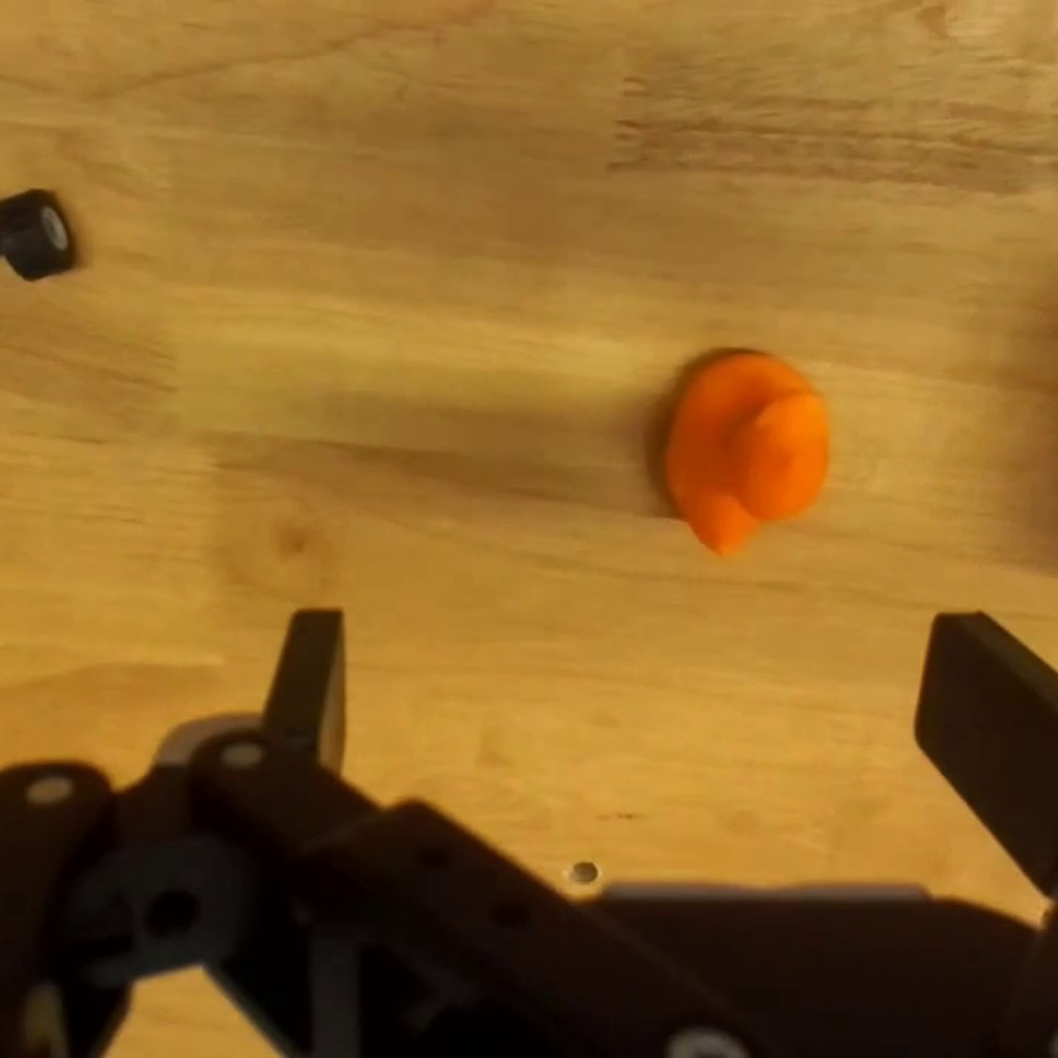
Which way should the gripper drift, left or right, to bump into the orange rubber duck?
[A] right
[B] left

[A]

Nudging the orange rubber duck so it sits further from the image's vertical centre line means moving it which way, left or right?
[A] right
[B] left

[A]

